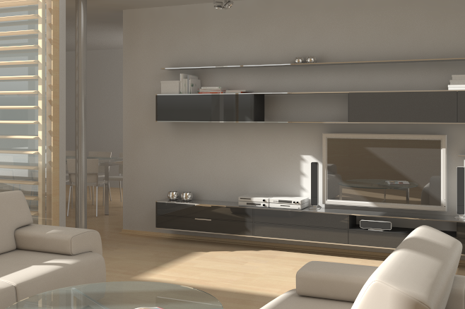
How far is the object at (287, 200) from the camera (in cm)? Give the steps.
Endpoints: (269, 200), (309, 200)
Real span ≈ 42.4 cm
Span in pixels = 309 − 269 = 40 px
Focal length ≈ 630 px
Distance = focal length × real span ÷ span in pixels = 630 × 42.4 ÷ 40 = 667.8 cm
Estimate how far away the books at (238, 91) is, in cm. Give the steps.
Endpoints: (225, 91), (252, 91)
Real span ≈ 29.0 cm
Span in pixels = 252 − 225 = 27 px
Distance = focal length × real span ÷ span in pixels = 630 × 29.0 ÷ 27 = 676.7 cm
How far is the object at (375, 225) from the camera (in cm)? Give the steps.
Endpoints: (359, 224), (392, 226)
Real span ≈ 32.0 cm
Span in pixels = √((392 − 359)² + (226 − 224)²) = 33 px
Distance = focal length × real span ÷ span in pixels = 630 × 32.0 ÷ 33 = 610.9 cm
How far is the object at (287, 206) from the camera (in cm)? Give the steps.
Endpoints: (268, 206), (310, 205)
Real span ≈ 43.0 cm
Span in pixels = √((310 − 268)² + (206 − 205)²) = 42 px
Distance = focal length × real span ÷ span in pixels = 630 × 43.0 ÷ 42 = 645.0 cm
